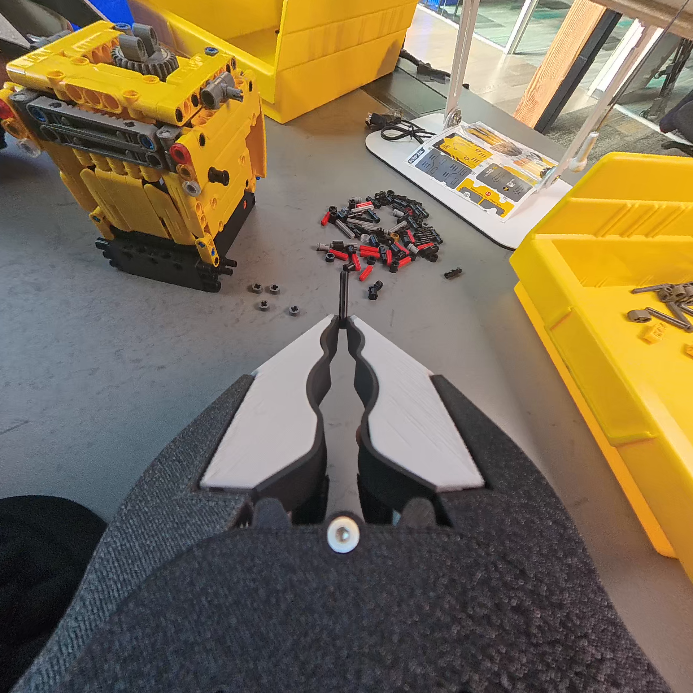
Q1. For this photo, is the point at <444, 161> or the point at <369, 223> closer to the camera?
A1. The point at <369, 223>

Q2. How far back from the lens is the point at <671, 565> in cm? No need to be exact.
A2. 16cm

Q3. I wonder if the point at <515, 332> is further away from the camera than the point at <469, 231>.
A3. No

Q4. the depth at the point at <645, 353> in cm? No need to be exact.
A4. 22cm

